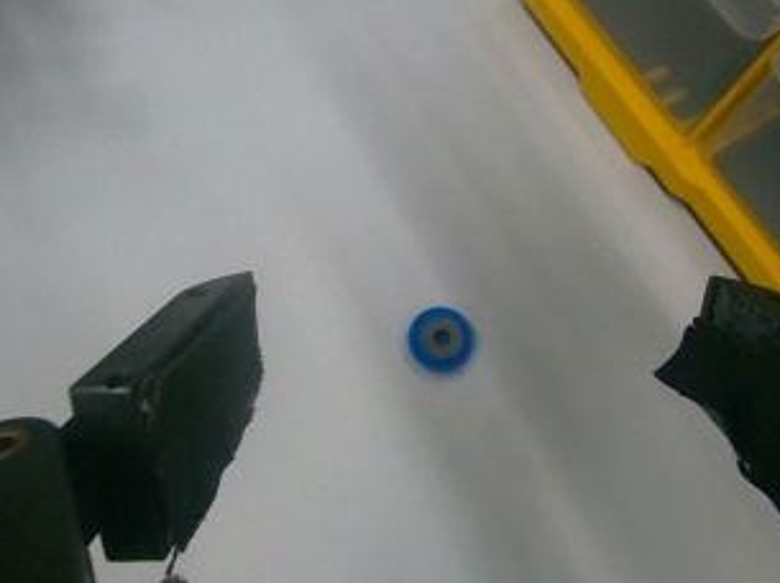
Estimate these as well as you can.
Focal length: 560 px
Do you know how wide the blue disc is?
2.8 cm

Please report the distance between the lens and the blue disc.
24.6 cm

